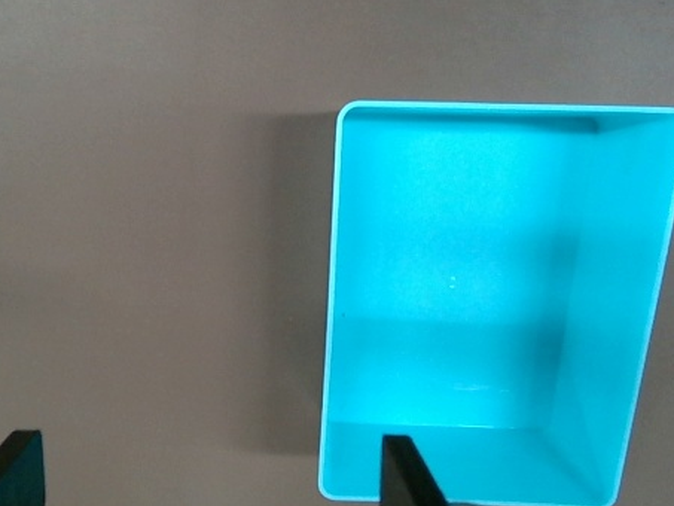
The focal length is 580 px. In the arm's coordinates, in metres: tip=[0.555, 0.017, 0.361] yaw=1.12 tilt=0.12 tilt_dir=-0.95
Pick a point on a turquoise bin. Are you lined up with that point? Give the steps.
Turquoise bin: at (500, 231)
Going straight down, the gripper lands at: (262, 213)
Gap right in the image ~ 0.210 m
Gap up in the image ~ -0.015 m
Image right, in the arm's axes = (cos(yaw), sin(yaw)) = (cos(1.12), sin(1.12)) = (0.436, 0.900)
Image up, in the arm's axes = (-sin(yaw), cos(yaw)) = (-0.900, 0.436)
Move = gap right * image right + gap up * image up = 0.210 * (0.436, 0.900) + (-0.015) * (-0.900, 0.436) = (0.105, 0.182) m
Goal = tip + move = (0.555, 0.017) + (0.105, 0.182) = (0.660, 0.199) m
Length of the move = sqrt(0.105**2 + 0.182**2) = 0.210 m
Lined up (within 0.02 m)? 0.210 >= 0.02, so no
